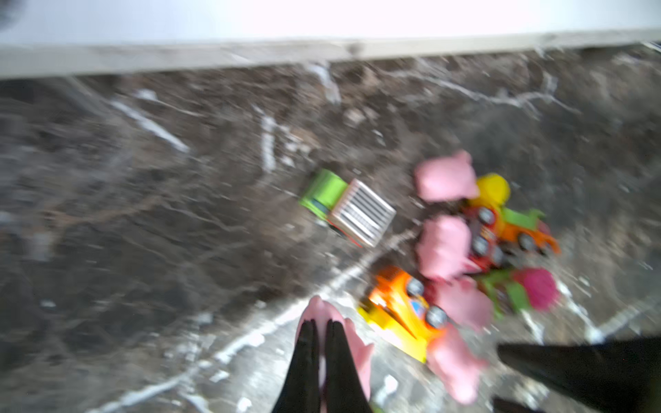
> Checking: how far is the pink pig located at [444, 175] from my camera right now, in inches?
6.7 inches
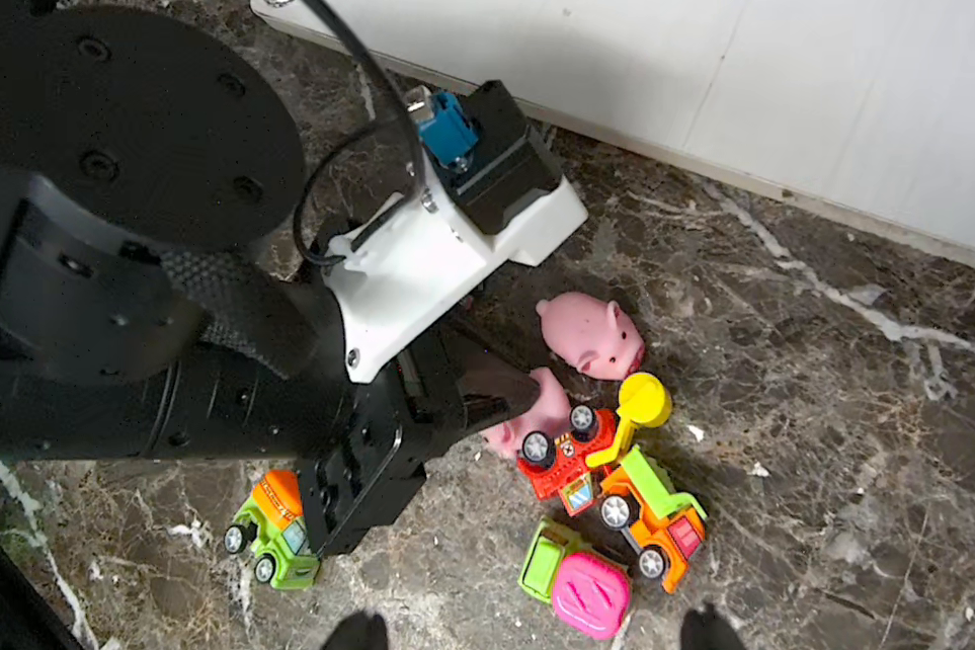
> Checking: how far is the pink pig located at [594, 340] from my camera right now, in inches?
11.8 inches
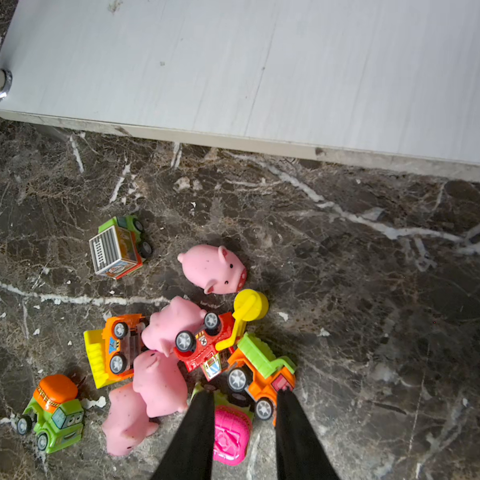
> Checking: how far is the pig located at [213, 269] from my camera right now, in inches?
7.5 inches
